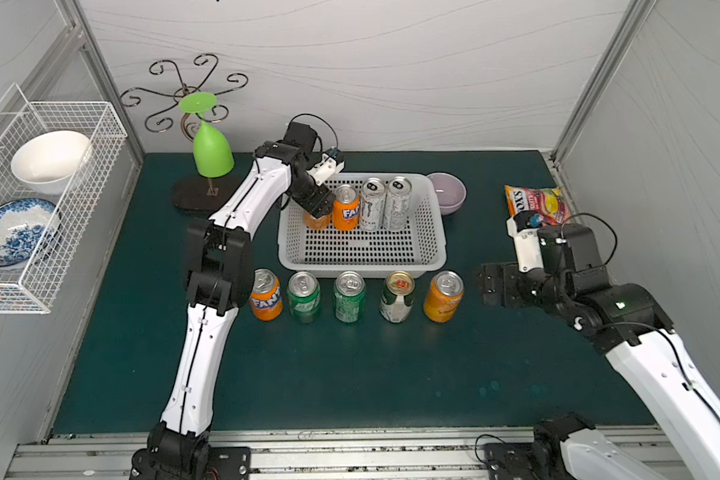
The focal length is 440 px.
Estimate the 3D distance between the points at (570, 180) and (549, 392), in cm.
64.9
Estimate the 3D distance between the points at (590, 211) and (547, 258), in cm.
69.5
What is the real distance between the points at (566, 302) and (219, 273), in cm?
46.9
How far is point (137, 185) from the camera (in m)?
1.179
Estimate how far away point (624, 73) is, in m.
1.032
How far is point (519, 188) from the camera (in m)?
1.140
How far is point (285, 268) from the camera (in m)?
0.900
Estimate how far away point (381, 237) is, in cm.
106.6
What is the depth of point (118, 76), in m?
1.068
